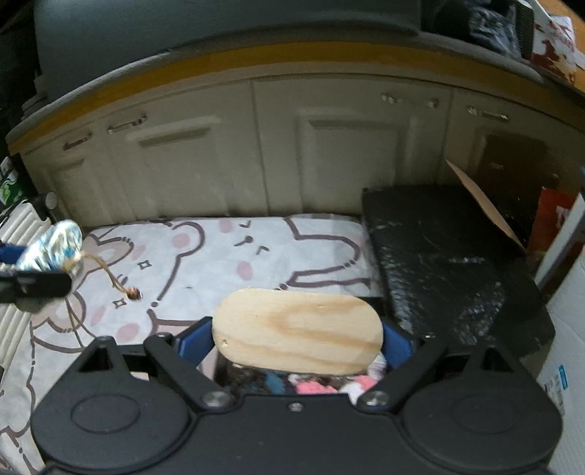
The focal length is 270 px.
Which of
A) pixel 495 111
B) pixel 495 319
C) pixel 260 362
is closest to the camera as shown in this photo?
pixel 260 362

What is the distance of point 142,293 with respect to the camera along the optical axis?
17.14 inches

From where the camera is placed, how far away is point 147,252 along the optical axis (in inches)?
20.32

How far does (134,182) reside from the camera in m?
0.53

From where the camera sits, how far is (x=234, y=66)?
34.1 cm

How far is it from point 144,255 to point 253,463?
0.57 metres

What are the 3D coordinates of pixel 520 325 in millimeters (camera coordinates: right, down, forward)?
(289, 94, 255)

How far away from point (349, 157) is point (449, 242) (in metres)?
0.24

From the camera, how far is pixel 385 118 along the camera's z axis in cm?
41.8

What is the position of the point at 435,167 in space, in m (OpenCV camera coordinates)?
(0.273, -0.170, 0.473)

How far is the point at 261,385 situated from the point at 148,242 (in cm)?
43.5

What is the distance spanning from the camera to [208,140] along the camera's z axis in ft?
1.53

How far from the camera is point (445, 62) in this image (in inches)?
11.97

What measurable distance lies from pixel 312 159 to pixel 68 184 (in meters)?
0.65

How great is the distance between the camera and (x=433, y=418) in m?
0.05

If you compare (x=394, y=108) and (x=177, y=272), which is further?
(x=177, y=272)

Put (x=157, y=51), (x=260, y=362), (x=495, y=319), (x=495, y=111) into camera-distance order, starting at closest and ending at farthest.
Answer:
(x=260, y=362) < (x=495, y=319) < (x=157, y=51) < (x=495, y=111)

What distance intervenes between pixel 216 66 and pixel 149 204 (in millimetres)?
374

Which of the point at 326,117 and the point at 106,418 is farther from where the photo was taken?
the point at 326,117

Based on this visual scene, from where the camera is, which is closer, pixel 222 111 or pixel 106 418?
pixel 106 418

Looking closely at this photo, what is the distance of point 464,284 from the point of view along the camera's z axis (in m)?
0.31

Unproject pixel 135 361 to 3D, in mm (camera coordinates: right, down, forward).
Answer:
(-58, 39, 79)

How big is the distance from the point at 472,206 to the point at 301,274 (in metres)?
0.34
